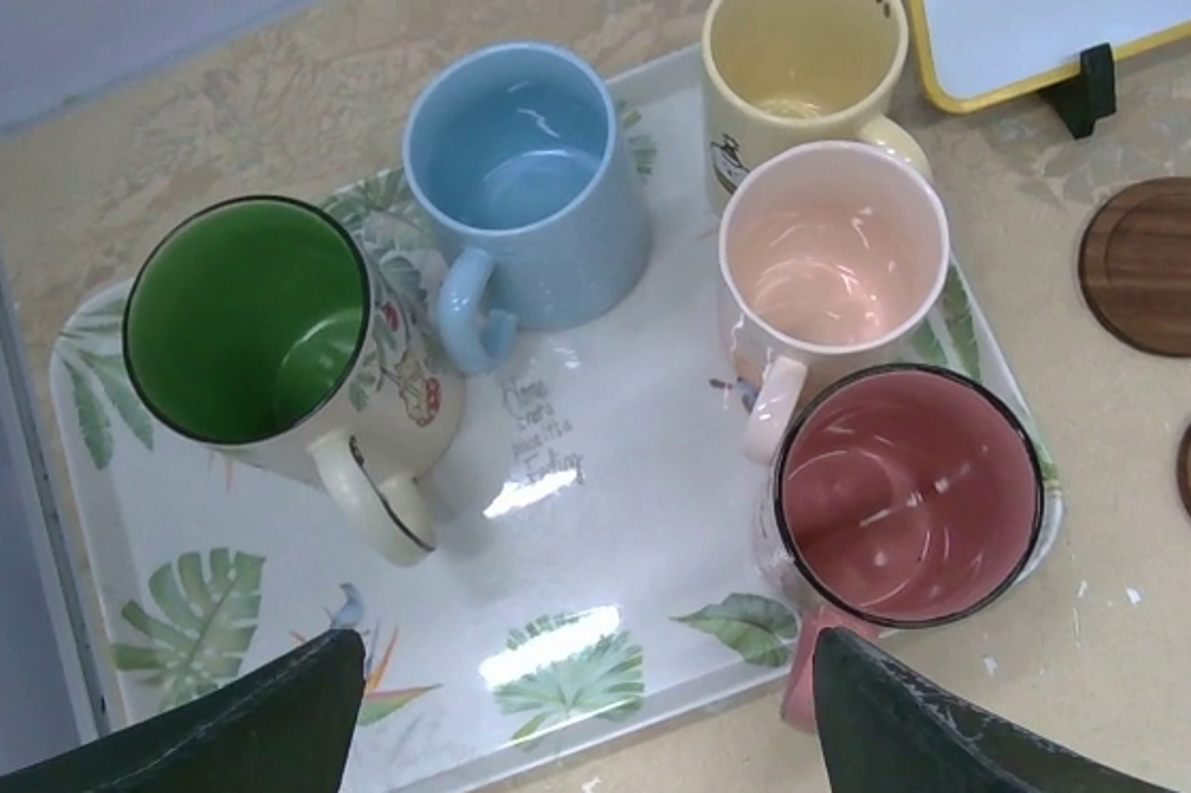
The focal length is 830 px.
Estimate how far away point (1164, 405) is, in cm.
38.3
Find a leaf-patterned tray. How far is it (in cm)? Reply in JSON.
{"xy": [590, 602], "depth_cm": 39.1}
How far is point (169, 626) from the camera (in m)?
0.415
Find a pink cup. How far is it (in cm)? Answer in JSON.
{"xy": [902, 513], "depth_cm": 37.7}
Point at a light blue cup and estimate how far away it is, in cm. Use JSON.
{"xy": [519, 166], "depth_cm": 42.2}
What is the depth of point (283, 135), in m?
0.460
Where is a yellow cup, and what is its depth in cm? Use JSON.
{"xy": [802, 66], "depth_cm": 38.5}
